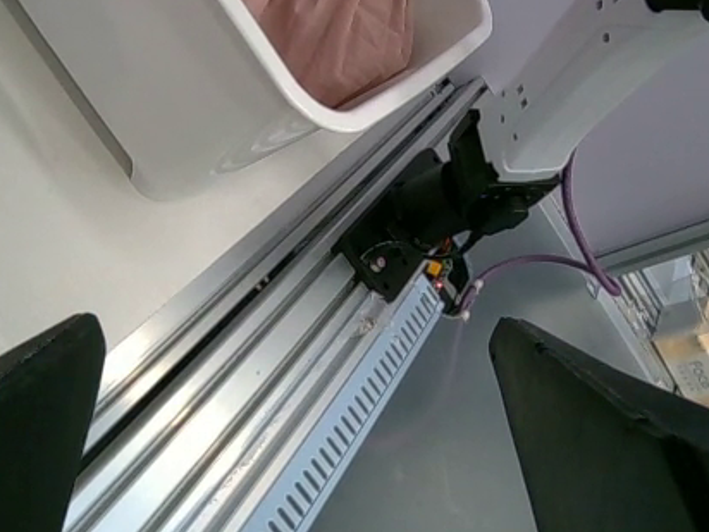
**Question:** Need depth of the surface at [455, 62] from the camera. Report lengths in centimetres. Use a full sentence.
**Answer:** The surface at [455, 62] sits 43.0 centimetres from the camera.

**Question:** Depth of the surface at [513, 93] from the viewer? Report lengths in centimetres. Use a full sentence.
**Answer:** The surface at [513, 93] lies at roughly 45.8 centimetres from the camera.

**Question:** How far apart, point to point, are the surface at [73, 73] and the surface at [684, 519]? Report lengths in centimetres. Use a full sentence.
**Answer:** Measured point to point, the surface at [73, 73] and the surface at [684, 519] are 40.1 centimetres apart.

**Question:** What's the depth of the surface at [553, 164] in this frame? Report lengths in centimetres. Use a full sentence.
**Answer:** The surface at [553, 164] is at a depth of 48.4 centimetres.

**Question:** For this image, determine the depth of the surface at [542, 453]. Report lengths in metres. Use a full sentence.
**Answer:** From the lens, the surface at [542, 453] is about 0.124 metres away.

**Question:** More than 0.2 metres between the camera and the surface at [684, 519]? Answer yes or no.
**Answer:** No

